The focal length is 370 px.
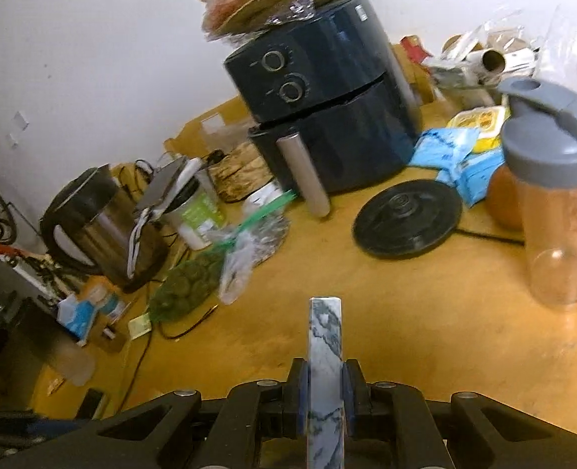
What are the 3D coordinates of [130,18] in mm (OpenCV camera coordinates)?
(-493, -668, 935)

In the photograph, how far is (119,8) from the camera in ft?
3.007

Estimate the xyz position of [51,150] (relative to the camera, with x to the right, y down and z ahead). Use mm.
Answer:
(-1060, -401, 1403)

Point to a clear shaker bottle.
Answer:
[562,211]

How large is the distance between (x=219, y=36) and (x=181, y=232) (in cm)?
38.0

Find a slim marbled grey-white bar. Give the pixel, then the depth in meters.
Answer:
[325,330], 0.132 meters

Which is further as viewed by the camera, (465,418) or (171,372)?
(171,372)

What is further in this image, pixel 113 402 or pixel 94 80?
pixel 94 80

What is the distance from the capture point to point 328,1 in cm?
50.0

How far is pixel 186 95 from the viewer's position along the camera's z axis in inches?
41.84

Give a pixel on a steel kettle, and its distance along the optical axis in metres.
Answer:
(100, 226), 0.705 metres

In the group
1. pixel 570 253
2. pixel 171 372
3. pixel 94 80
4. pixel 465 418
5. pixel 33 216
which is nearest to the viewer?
pixel 465 418

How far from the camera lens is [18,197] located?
5.587 ft

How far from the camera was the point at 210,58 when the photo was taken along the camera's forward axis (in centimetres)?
96.6

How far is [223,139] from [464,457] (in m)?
1.026

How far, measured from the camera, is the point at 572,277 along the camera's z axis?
0.807ft

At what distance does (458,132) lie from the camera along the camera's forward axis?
1.687 feet

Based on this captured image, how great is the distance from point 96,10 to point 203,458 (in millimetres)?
1321

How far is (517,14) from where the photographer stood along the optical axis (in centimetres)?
52.2

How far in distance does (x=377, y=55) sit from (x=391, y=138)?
13.6cm
